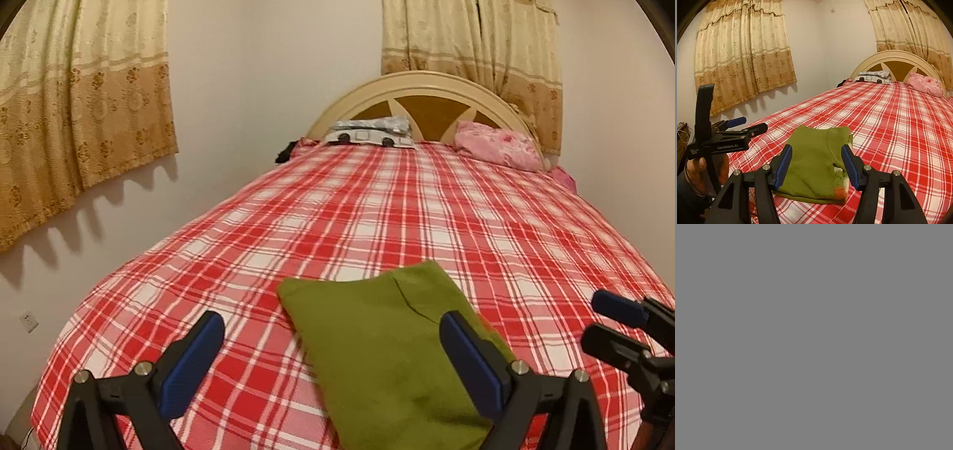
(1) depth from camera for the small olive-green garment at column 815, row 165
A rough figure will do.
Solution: 24 cm.
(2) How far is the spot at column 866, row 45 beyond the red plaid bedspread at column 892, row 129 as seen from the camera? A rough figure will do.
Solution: 103 cm.
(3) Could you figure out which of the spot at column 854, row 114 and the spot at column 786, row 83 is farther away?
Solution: The spot at column 786, row 83.
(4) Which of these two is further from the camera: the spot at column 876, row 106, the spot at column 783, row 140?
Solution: The spot at column 876, row 106.
